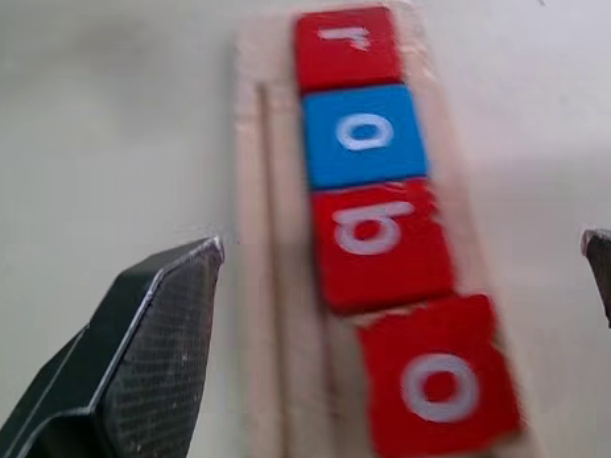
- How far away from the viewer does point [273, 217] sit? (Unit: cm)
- 13.7 cm
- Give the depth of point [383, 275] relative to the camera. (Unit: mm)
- 121 mm
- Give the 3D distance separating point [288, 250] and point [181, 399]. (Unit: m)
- 0.060 m
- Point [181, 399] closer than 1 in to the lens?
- No
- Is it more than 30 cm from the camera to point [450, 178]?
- No
